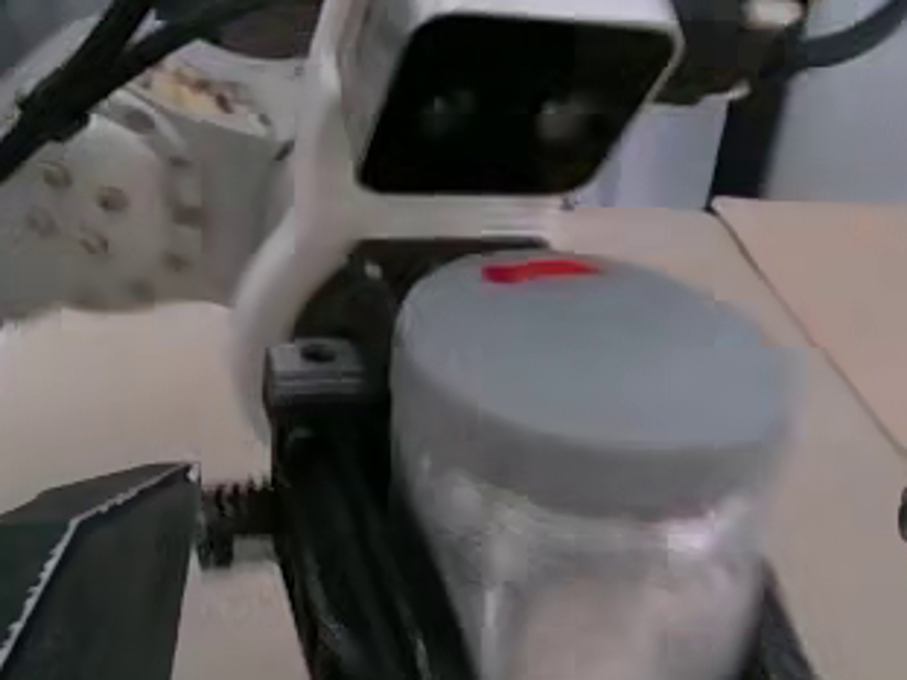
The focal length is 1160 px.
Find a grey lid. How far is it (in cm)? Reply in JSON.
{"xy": [587, 386], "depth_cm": 12.5}
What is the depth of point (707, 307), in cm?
15.2
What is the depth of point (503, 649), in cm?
11.7
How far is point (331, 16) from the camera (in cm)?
16.3
